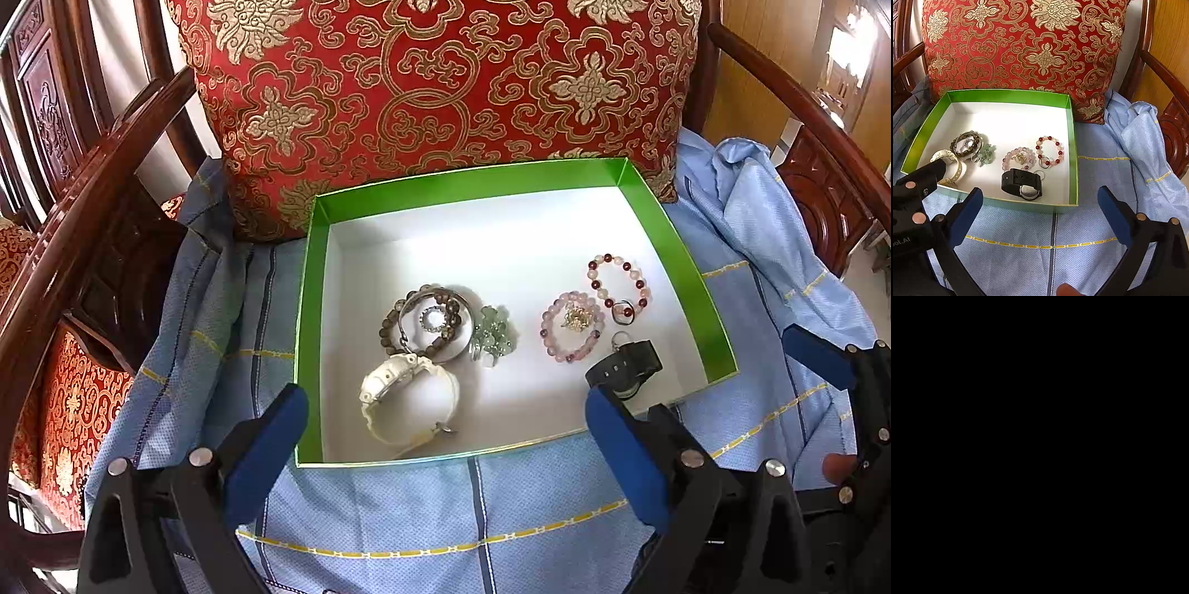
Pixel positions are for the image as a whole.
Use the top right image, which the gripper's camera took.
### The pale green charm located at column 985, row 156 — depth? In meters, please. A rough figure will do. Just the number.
0.25

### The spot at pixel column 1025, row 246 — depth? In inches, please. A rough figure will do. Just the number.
7

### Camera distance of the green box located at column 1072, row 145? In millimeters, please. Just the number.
206

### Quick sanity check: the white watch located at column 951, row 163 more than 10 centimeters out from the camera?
yes

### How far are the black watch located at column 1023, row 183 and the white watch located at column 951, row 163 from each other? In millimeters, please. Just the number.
166

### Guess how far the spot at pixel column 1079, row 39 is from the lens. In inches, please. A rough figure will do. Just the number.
6

